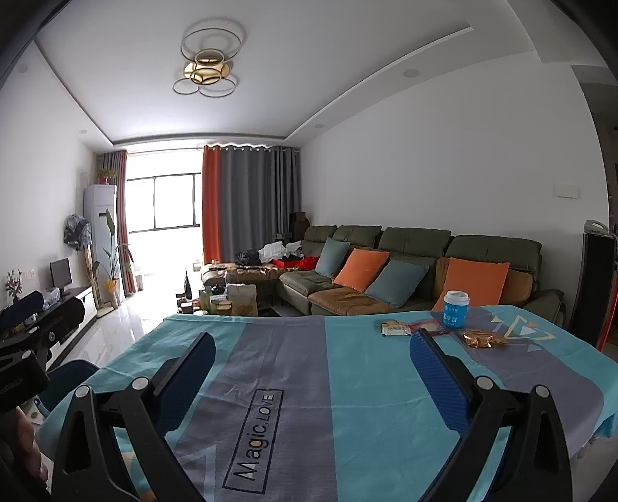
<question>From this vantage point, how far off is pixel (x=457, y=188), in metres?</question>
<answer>Pixel (x=457, y=188) sits about 1.61 m away.</answer>
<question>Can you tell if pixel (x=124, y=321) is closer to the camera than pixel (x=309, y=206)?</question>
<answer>yes</answer>
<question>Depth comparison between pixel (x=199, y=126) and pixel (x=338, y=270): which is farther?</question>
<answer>pixel (x=199, y=126)</answer>
